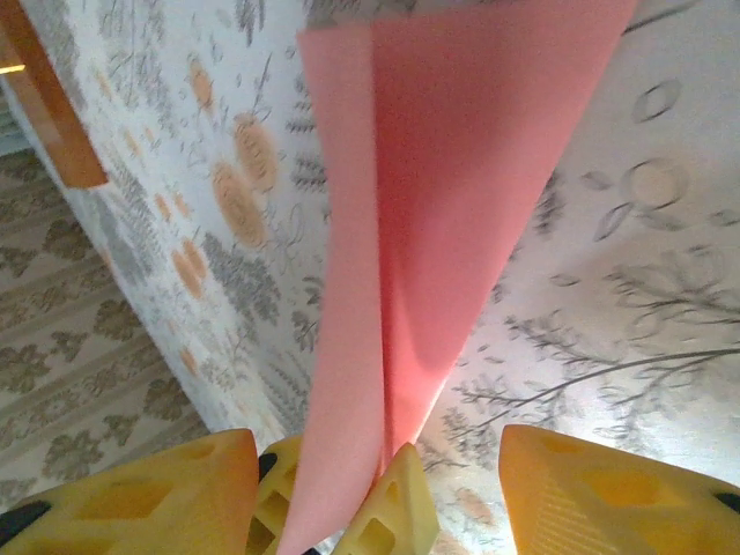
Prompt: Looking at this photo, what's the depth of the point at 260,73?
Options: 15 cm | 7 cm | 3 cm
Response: 15 cm

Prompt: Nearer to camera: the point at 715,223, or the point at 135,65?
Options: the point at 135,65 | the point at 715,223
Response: the point at 715,223

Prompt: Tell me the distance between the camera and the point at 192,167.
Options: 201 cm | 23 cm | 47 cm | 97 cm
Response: 23 cm

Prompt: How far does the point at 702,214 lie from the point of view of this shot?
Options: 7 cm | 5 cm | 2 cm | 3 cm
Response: 7 cm

